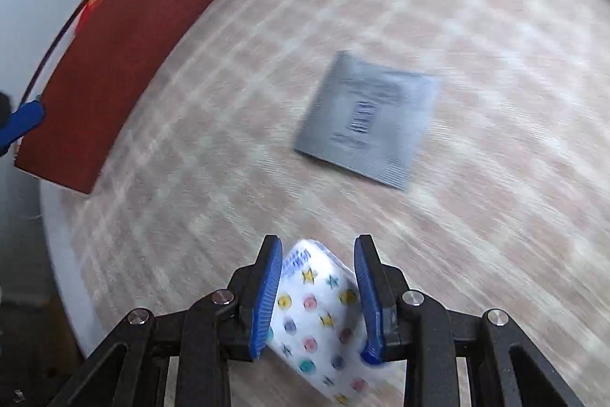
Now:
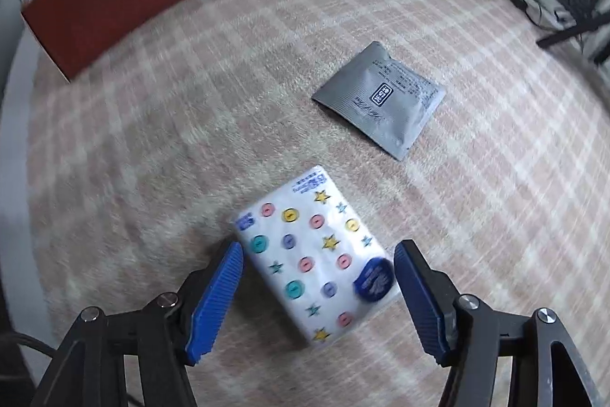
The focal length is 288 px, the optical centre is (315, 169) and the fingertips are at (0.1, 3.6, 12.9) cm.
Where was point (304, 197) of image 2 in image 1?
[292, 282]
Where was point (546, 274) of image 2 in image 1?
[604, 263]
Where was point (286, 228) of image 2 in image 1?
[285, 315]
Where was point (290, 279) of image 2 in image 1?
[300, 360]
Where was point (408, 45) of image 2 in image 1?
[381, 36]
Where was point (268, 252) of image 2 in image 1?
[276, 339]
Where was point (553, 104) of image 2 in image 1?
[571, 33]
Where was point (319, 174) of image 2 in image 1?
[302, 251]
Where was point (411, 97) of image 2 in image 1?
[396, 105]
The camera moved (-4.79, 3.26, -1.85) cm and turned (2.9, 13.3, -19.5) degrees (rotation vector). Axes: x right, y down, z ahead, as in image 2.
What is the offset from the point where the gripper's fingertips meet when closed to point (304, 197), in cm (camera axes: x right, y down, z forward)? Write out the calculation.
Same point in image 1: (292, 282)
Lens distortion: small
Without the rotation = (292, 282) rotated by (-2.9, -13.3, 19.5) degrees = (179, 279)
Parallax in x = 179 - 304 = -125 px
Pixels from centre = 179 - 315 = -136 px
Depth = (focal length · move right - pixels from centre · move ahead) / parallax = (288 · (-4.79) - (-136) · (-1.85)) / (-125) = (-1379.52 - 251.6) / (-125) = -1631.12 / (-125) = 13.0 cm
Right of the camera = (x - centre x) · depth / focal length = (304 - 315) · 13.0 / 288 = -0.5 cm
Down from the camera = (y - centre y) · depth / focal length = (197 - 169) · 13.0 / 288 = 1.3 cm
Offset = (right, down, depth) - fingertips = (-0.5, 1.3, 13.0) - (0.1, 3.6, 12.9) = (-0.6, -2.3, 0.1) cm
Between the fingers? no
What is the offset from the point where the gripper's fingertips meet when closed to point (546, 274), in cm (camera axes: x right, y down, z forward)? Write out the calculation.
Same point in image 1: (604, 263)
Lens distortion: too large to triangulate
Estimated depth ≈ 14.2 cm
Right of the camera ≈ 16.1 cm
Down from the camera ≈ 7.4 cm
Offset = (right, down, depth) - fingertips = (16.1, 7.4, 14.2) - (0.1, 3.6, 12.9) = (16.0, 3.8, 1.3) cm
Between the fingers? no
